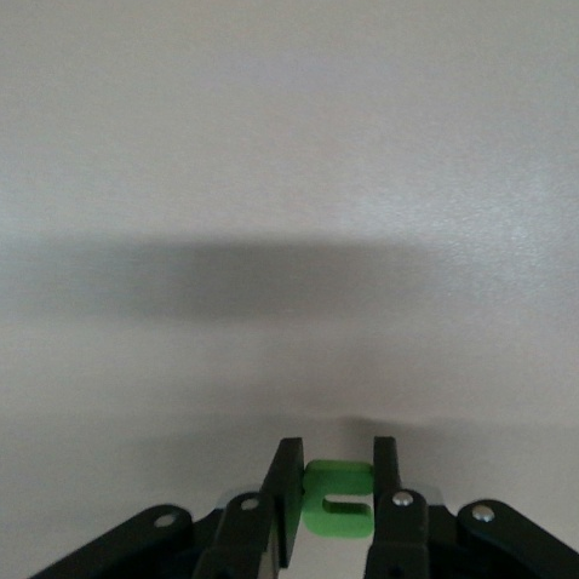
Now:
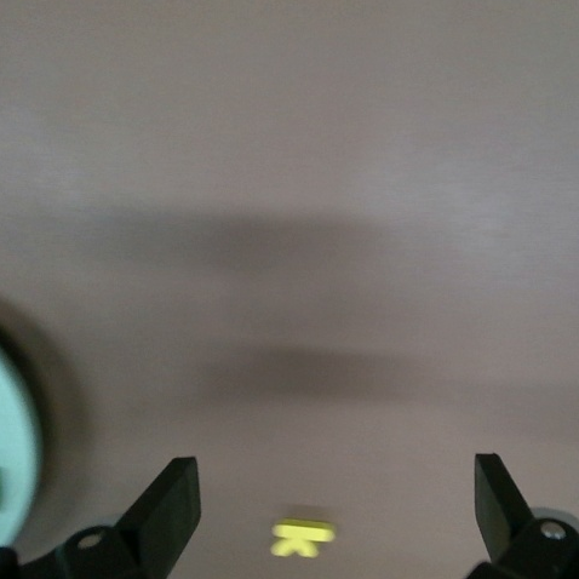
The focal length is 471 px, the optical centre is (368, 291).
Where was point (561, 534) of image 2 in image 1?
on the gripper
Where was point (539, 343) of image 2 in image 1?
[215, 422]
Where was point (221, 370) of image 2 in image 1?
out of view
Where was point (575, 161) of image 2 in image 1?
[238, 135]
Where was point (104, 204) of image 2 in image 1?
out of view
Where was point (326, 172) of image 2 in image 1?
out of view
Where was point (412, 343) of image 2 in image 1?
[16, 430]
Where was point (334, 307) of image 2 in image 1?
out of view
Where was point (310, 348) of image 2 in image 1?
out of view
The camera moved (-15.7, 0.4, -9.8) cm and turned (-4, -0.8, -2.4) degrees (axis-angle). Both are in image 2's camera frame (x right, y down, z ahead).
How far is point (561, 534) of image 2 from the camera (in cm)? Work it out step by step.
Match in image 1: it moves with the camera, so can't triangulate
Estimated depth ≈ 10.1 cm
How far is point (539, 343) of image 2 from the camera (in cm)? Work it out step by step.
Match in image 1: (215, 422)
Lens distortion: small
With the camera's turn undone = (215, 422) rotated by (4, 0.8, 2.4) degrees = (220, 381)
Parallax in x = 220 − 539 = -319 px
Pixels from centre = 220 − 368 = -148 px
Depth = (focal length × move right − pixels from centre × move ahead) / parallax = (471 × (-15.7) − (-148) × (-9.8)) / (-319) = (-7394.7 − 1450.4) / (-319) = -8845.1 / (-319) = 27.7 cm
